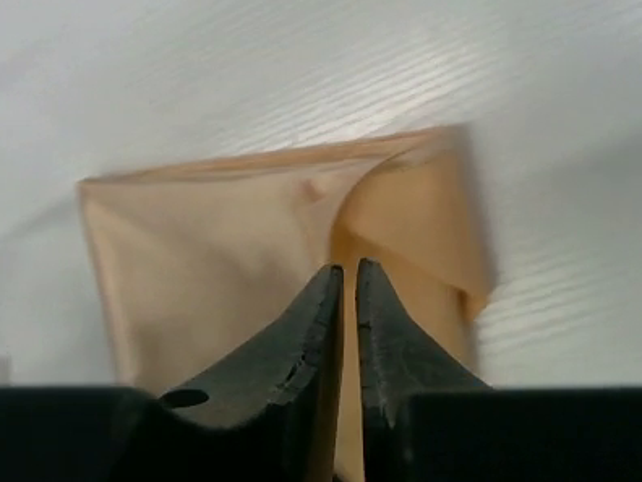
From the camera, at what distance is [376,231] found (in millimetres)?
258

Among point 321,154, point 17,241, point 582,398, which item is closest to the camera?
point 582,398

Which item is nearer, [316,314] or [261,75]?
[316,314]

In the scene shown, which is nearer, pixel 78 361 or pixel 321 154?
pixel 321 154

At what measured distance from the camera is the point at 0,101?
32.5 cm

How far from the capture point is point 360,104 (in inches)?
9.71

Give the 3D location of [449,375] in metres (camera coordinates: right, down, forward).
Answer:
(0.017, 0.017, 0.084)

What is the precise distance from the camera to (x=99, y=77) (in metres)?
0.296

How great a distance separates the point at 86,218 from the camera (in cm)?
32.1

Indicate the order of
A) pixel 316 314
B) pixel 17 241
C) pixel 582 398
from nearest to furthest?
1. pixel 582 398
2. pixel 316 314
3. pixel 17 241

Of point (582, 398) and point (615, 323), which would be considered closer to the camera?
point (582, 398)

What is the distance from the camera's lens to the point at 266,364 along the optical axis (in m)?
0.090

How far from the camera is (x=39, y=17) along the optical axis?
301 millimetres

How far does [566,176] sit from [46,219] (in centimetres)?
25.1

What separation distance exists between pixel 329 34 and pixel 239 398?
0.639 feet

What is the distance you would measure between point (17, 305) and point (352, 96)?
226mm

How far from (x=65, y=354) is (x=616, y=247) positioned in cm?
27.8

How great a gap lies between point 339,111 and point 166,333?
142mm

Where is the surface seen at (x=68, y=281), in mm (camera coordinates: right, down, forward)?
(-127, 20, 337)

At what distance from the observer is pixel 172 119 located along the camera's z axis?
0.285 m

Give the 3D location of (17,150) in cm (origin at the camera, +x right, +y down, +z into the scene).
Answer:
(-15.1, -4.6, 32.9)

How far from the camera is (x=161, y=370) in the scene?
12.80 inches

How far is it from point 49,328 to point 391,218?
0.204 m
